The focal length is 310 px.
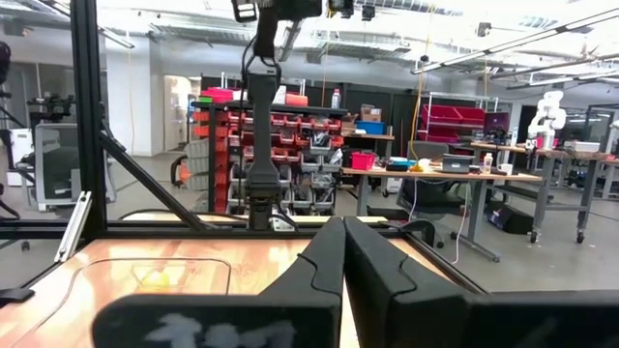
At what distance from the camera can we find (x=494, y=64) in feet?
17.02

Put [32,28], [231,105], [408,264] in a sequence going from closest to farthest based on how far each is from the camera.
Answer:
1. [408,264]
2. [231,105]
3. [32,28]

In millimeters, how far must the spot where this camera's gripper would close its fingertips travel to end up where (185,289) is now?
490

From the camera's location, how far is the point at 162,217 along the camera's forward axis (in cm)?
80.6

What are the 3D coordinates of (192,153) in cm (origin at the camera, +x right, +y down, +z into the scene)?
(-106.5, -20.6, 281.6)

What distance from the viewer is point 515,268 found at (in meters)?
2.83

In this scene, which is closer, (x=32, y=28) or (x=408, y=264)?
(x=408, y=264)

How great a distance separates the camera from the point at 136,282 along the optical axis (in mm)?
525

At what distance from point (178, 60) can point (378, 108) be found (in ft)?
11.19

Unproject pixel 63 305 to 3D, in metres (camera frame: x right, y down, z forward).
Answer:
(-0.360, 0.189, 0.451)

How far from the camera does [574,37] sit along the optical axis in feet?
15.81

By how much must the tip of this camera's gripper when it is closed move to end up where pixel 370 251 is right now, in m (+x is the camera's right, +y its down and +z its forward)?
(0.004, 0.000, -0.033)

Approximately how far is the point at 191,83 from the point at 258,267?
5450 mm

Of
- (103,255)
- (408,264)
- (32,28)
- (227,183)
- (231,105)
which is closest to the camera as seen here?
(408,264)

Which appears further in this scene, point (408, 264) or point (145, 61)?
point (145, 61)

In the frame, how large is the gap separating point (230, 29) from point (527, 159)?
15.047 ft

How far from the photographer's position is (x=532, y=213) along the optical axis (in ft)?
12.87

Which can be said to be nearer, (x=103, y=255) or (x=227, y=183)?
(x=103, y=255)

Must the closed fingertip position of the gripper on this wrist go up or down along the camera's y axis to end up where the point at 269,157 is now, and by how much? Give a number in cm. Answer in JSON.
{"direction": "up", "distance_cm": 6.3}

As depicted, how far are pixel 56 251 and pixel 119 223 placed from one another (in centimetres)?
12.8

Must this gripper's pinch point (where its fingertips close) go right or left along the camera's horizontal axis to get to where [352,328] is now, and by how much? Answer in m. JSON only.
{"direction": "right", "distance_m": 0.048}

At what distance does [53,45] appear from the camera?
438.7 cm

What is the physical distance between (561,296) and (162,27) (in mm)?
5912

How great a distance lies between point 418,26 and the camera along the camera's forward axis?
4.67 meters

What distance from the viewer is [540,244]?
347.1 centimetres

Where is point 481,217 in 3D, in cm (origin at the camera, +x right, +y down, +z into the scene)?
(181.0, 43.7, 331.7)

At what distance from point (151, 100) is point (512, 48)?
5.89m
